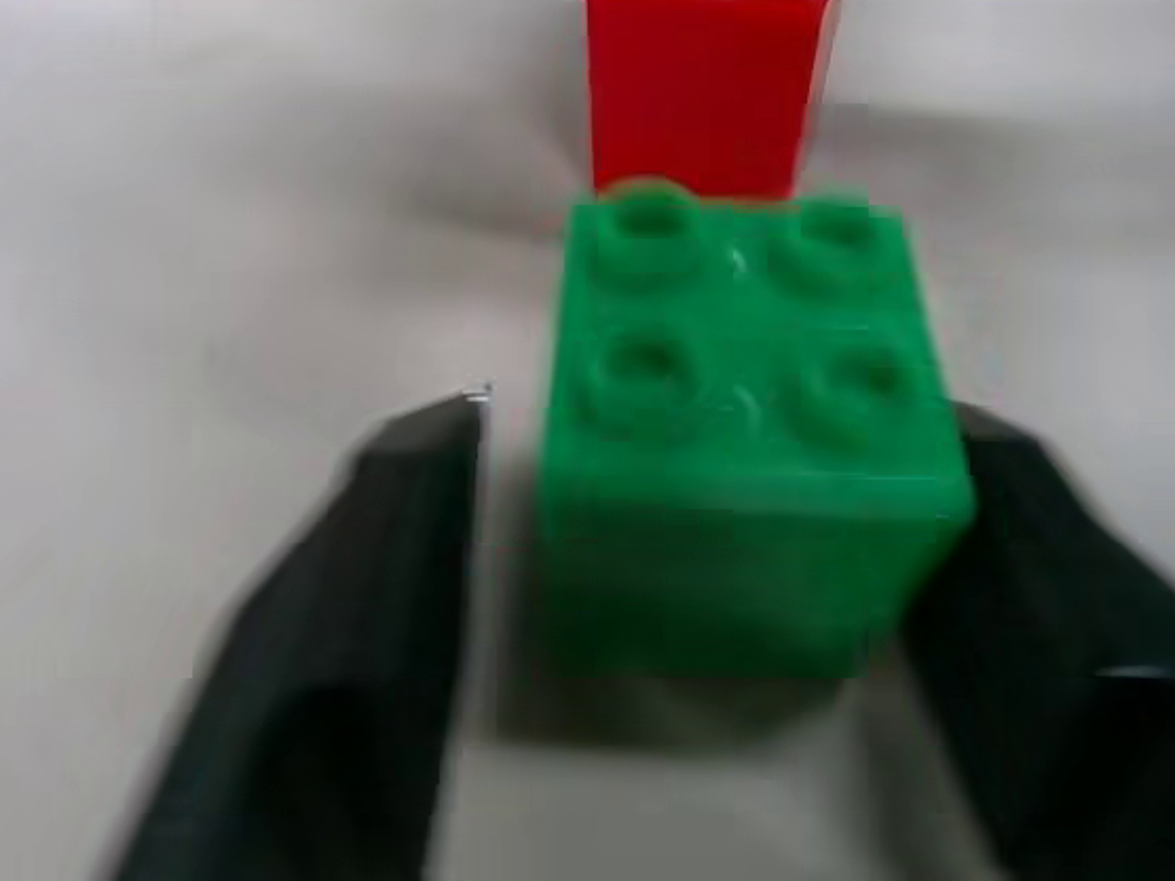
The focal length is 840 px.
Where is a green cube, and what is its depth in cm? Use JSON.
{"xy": [755, 478], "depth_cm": 6.7}
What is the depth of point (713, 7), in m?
0.107
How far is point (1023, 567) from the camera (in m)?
0.067
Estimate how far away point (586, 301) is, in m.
0.079
